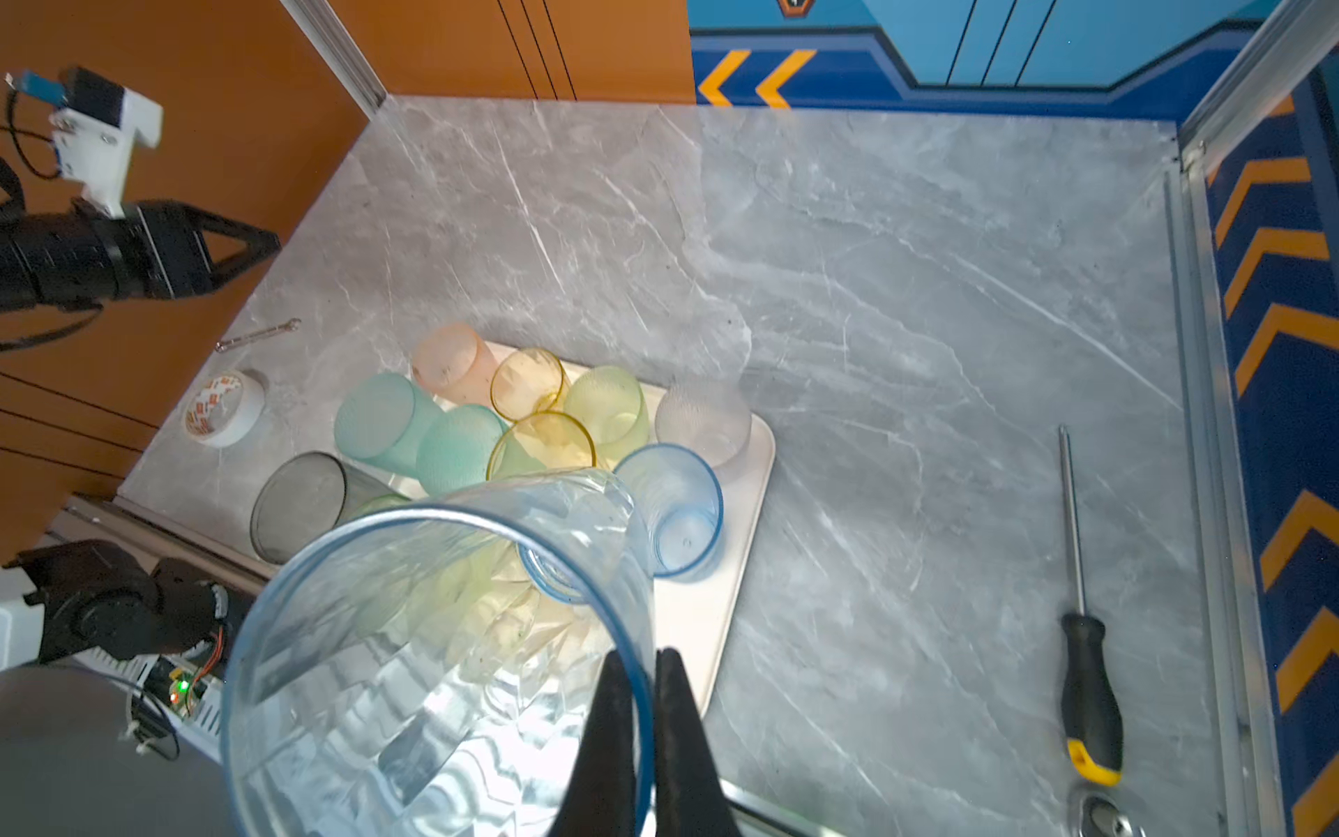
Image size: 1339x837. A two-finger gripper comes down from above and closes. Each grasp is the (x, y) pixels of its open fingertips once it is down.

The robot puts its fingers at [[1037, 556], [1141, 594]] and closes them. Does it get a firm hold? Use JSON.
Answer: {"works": false, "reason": "off_balance"}

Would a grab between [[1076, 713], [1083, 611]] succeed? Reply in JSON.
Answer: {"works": false, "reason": "too_narrow"}

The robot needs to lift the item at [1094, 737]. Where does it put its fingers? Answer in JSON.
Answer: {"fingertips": [[1046, 641], [1109, 661]]}

